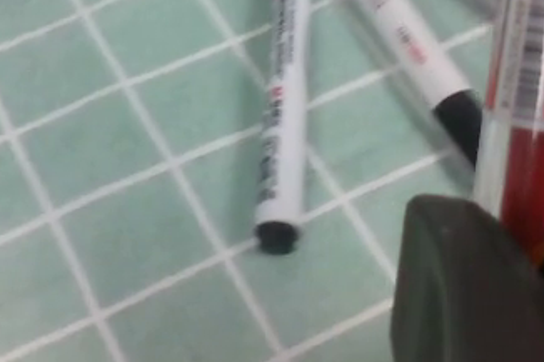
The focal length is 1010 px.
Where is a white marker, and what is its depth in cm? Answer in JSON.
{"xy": [446, 92], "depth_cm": 37.4}
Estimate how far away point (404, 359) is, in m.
0.12
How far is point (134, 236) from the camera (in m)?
0.36
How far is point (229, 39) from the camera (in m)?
0.41
